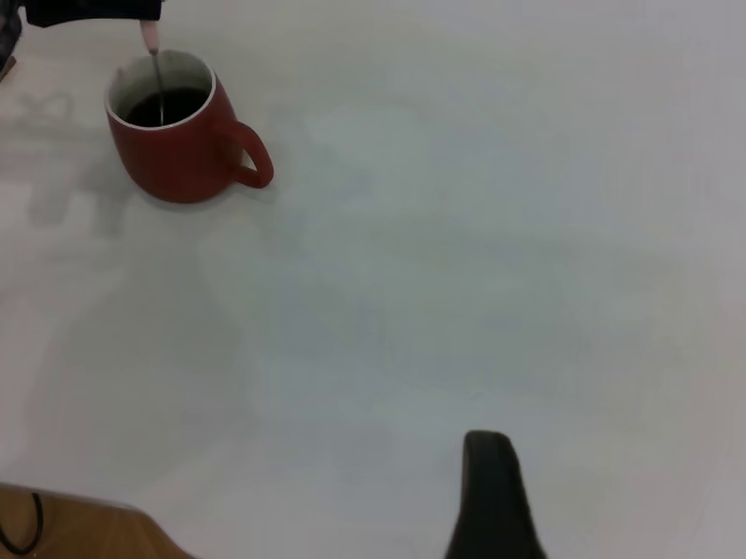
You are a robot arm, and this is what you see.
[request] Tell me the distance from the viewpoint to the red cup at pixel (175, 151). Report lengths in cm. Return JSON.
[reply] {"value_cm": 52}
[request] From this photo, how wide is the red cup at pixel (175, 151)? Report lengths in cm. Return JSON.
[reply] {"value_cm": 10}
